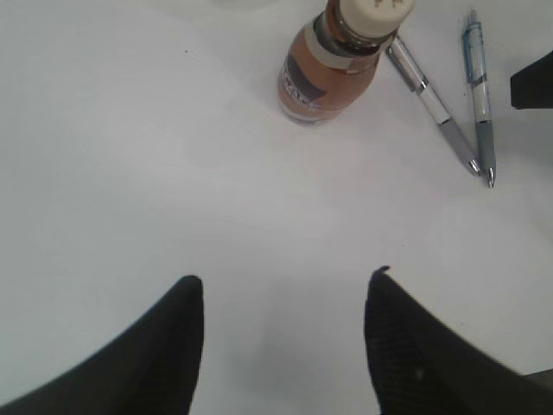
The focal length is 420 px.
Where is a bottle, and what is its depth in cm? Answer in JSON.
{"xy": [329, 68], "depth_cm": 24.2}
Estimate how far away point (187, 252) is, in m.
0.337
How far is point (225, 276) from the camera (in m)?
0.340
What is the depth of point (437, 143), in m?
0.363
